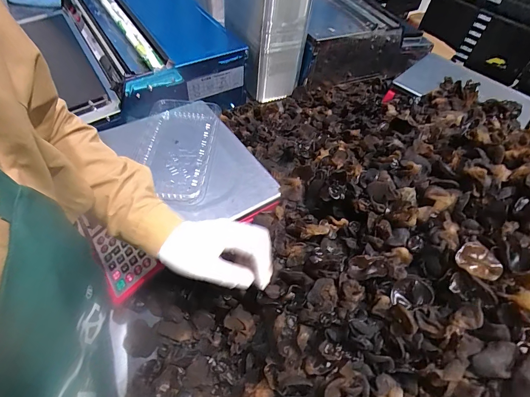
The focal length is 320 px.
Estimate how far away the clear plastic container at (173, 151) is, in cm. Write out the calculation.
Edge pixels: (185, 101), (165, 200)
Physical size ~ 17.9 cm
Apparent size = sqrt((185 - 165)**2 + (200 - 101)**2) = 101 px
Depth = focal length * physical size / apparent size = 320 * 17.9 / 101 = 56.7 cm
